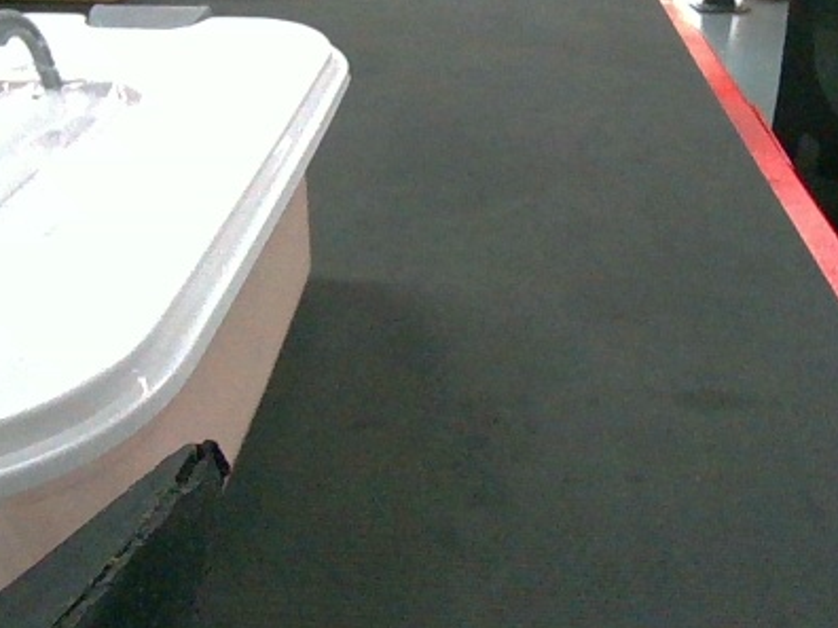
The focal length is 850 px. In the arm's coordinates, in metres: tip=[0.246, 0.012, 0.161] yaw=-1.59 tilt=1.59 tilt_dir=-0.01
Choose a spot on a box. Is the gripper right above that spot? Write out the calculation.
Box: at (26, 324)
Where the gripper would land: below the picture
Error right in the picture ≈ -0.142 m
Error up in the picture ≈ 0.127 m
Picture right, in the arm's axes = (cos(yaw), sin(yaw)) = (cos(-1.59), sin(-1.59)) = (-0.019, -1.000)
Picture up, in the arm's axes = (-sin(yaw), cos(yaw)) = (1.000, -0.019)
Move = error right * picture right + error up * picture up = -0.142 * (-0.019, -1.000) + 0.127 * (1.000, -0.019) = (0.130, 0.140) m
New position = tip + move = (0.246, 0.012) + (0.130, 0.140) = (0.376, 0.152) m
Distance to move = sqrt(0.130^2 + 0.140^2) = 0.191 m
Lined up (within 0.02 m)? 0.191 >= 0.02, so no
